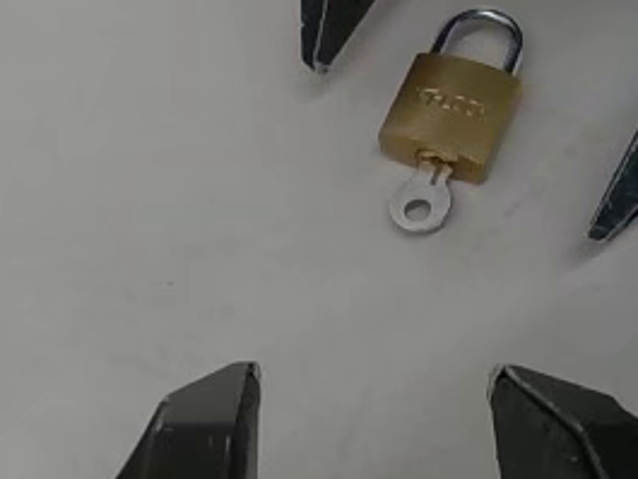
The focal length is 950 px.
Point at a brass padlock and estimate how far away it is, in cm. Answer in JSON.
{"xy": [453, 107], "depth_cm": 19.0}
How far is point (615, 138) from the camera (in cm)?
18.9
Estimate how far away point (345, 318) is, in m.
0.181
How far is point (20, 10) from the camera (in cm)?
22.7
